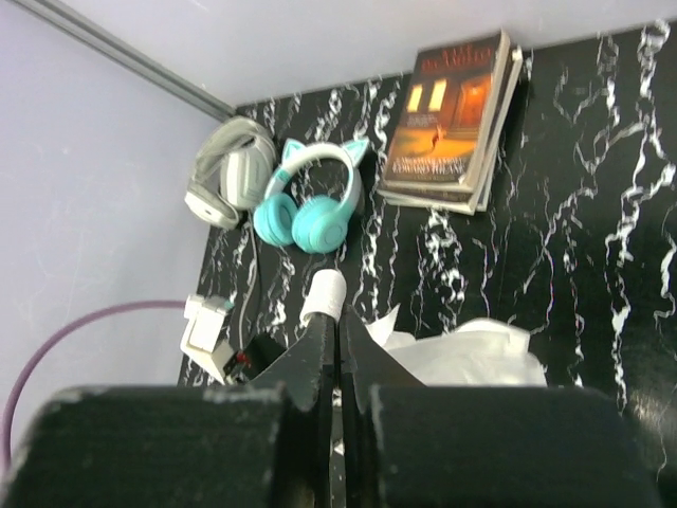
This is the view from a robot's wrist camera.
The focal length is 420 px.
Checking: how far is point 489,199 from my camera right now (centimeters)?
54.0cm
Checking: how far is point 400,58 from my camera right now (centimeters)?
62.4cm
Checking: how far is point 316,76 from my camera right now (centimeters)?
71.6cm
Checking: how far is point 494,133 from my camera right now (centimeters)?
51.5cm
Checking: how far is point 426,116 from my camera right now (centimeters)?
55.2cm
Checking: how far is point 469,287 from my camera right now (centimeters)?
53.2cm
